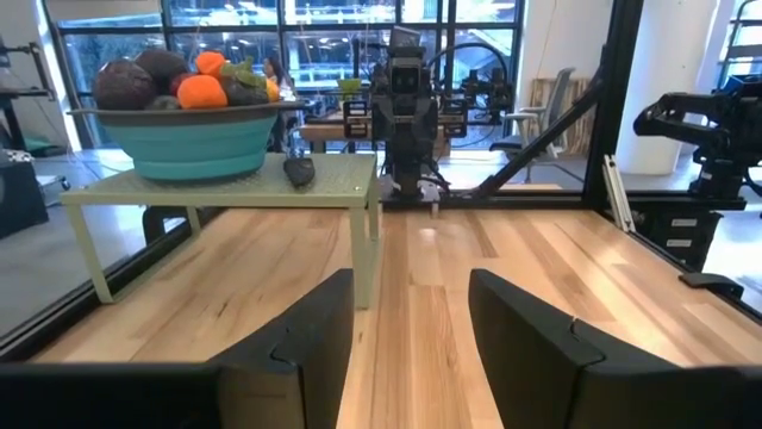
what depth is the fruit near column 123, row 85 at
36.2 centimeters.
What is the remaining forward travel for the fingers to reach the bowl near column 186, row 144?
28.5 centimeters.
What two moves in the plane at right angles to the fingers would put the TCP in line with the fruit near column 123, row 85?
25.8 centimeters to the left and 5.1 centimeters up.
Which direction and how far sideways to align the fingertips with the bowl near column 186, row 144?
20.7 centimeters to the left.
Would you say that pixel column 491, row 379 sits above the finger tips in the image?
No.
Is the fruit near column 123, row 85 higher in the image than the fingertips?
Yes.
